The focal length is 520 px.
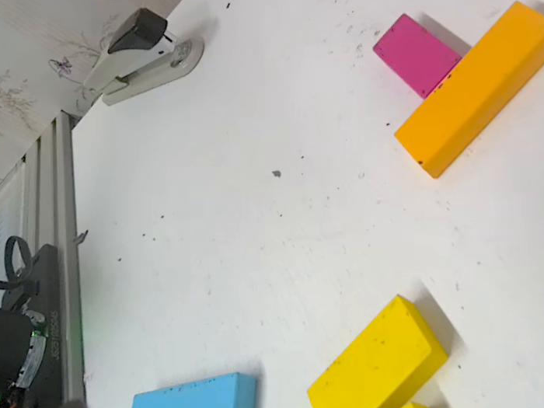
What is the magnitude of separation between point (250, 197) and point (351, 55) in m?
0.110

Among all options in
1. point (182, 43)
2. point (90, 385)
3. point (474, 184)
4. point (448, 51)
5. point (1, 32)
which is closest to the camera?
point (474, 184)

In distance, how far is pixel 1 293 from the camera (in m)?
0.526

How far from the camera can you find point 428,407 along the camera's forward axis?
221mm

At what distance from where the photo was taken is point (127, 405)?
0.361 meters

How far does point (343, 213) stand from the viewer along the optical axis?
291 mm

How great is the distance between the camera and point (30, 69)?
0.640 m

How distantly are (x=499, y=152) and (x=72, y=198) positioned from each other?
445 millimetres

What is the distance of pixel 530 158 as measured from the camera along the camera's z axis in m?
0.222

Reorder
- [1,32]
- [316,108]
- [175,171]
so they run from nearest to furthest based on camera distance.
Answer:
1. [316,108]
2. [175,171]
3. [1,32]

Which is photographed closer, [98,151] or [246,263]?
[246,263]

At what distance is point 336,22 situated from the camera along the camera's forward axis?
0.360 m

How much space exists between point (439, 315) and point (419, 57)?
0.423ft

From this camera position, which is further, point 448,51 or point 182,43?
point 182,43

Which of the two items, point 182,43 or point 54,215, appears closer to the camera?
point 182,43

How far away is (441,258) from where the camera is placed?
0.238 metres

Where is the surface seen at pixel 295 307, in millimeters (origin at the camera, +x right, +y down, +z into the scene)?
(15, 50, 291)

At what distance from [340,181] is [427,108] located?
6.8cm

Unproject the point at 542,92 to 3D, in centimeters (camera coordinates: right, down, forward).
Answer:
(12.8, -4.9, 22.9)

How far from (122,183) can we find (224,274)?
18.6 centimetres

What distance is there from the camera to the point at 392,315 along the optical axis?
230 mm

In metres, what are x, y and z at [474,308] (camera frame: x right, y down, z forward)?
(0.087, 0.041, 0.219)
